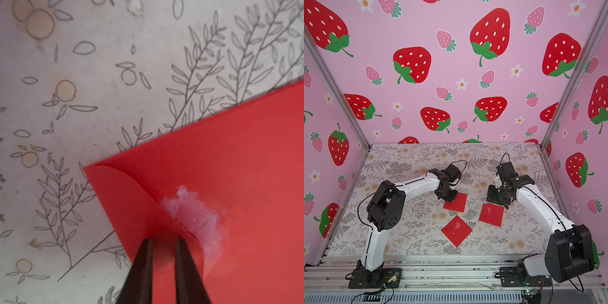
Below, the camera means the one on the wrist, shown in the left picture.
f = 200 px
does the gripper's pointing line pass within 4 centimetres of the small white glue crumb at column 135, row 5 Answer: No
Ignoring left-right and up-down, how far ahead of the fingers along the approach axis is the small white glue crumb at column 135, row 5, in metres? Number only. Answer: 0.020
